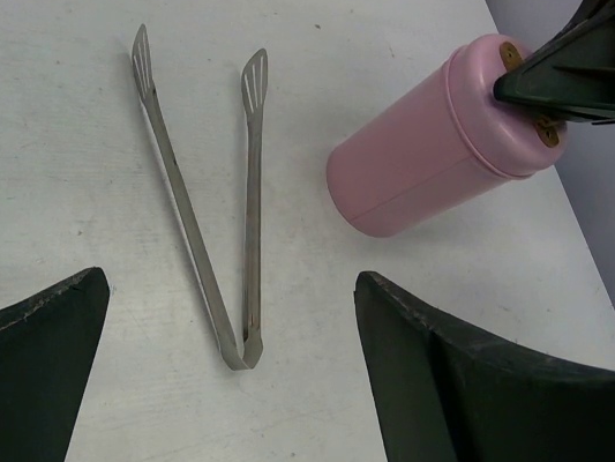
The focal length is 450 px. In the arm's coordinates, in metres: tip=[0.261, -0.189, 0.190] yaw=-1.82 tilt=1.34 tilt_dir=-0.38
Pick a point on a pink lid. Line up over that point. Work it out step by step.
Pink lid: at (501, 135)
Spot straight below the gripper: (106, 354)
Error right in the picture ≈ 0.201 m
Error up in the picture ≈ 0.132 m
Picture right, in the arm's axes = (cos(yaw), sin(yaw)) = (cos(-1.82), sin(-1.82)) = (-0.247, -0.969)
Picture up, in the arm's axes = (-sin(yaw), cos(yaw)) = (0.969, -0.247)
Move = error right × picture right + error up × picture up = 0.201 × (-0.247, -0.969) + 0.132 × (0.969, -0.247) = (0.078, -0.227) m
Goal = tip + move = (0.261, -0.189) + (0.078, -0.227) = (0.339, -0.416) m
Length of the move = √(0.078² + (-0.227)²) = 0.240 m
Lined up before the move (within 0.02 m)? 0.240 ≥ 0.02, so no
